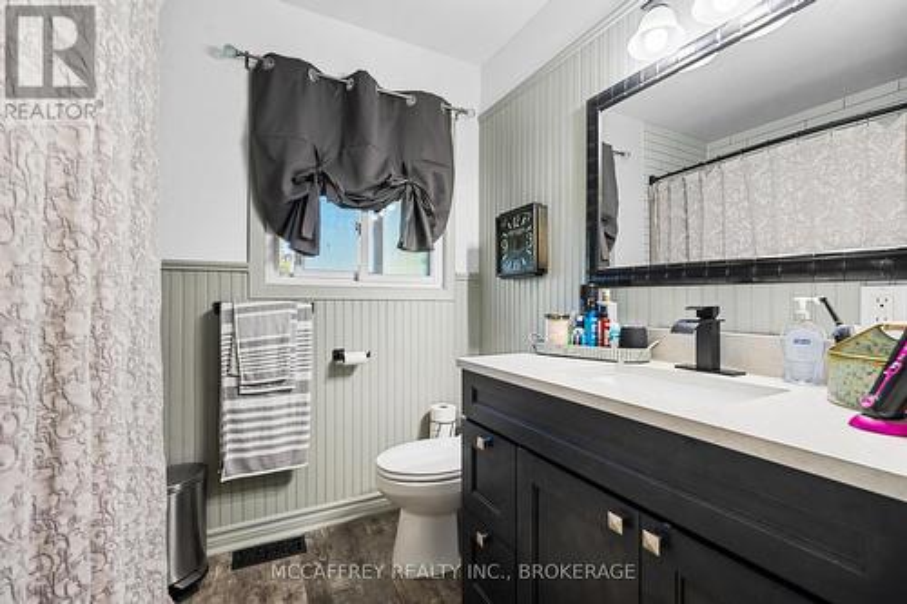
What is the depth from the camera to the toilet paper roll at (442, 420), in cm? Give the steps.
Edges: (442, 402), (442, 437)
Actual span parallel to the image plane ≈ 19.3 cm
Span in pixels = 437 - 402 = 35 px
Focal length ≈ 400 px
Distance = focal length × actual span / span in pixels = 400 × 19.3 / 35 = 220.6 cm
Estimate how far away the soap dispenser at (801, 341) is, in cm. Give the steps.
Edges: (805, 296), (802, 384)
Actual span parallel to the image plane ≈ 21.1 cm
Span in pixels = √((805 - 802)² + (384 - 296)²) = 88 px
Distance = focal length × actual span / span in pixels = 400 × 21.1 / 88 = 95.9 cm
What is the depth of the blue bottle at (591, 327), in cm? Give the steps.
Edges: (591, 303), (591, 346)
Actual span parallel to the image plane ≈ 16.3 cm
Span in pixels = 346 - 303 = 43 px
Distance = focal length × actual span / span in pixels = 400 × 16.3 / 43 = 151.6 cm
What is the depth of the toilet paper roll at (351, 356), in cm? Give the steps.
Edges: (331, 355), (370, 358)
Actual span parallel to the image plane ≈ 19.3 cm
Span in pixels = √((370 - 331)² + (358 - 355)²) = 39 px
Distance = focal length × actual span / span in pixels = 400 × 19.3 / 39 = 197.9 cm
